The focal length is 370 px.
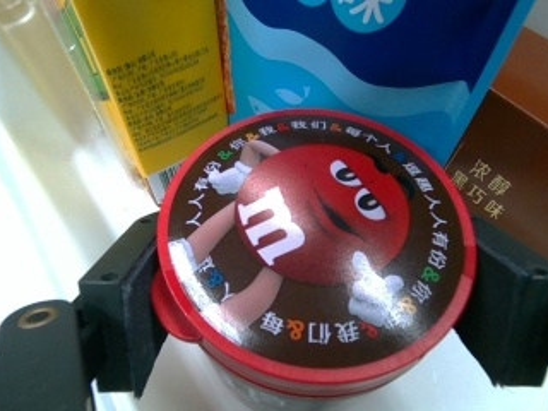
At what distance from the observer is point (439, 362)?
0.445ft

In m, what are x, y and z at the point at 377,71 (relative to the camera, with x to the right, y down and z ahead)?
(0.024, -0.032, 0.088)

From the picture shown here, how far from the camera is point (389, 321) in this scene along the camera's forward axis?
5.8 cm

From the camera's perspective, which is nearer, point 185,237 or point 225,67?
point 185,237

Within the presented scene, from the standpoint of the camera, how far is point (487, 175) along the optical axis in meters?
0.15

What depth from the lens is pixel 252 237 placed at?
6.6 cm

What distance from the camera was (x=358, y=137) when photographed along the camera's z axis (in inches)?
3.14

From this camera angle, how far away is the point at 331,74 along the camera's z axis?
3.76 inches

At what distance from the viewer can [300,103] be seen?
110mm

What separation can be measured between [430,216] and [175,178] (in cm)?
5.0

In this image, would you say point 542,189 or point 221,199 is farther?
point 542,189

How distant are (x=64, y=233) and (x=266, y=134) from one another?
12.1cm

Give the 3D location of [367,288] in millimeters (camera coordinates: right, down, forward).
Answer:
(15, 14, 61)

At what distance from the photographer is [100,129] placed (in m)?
0.19

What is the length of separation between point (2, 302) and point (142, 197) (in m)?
0.07

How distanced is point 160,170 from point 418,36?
0.351 ft
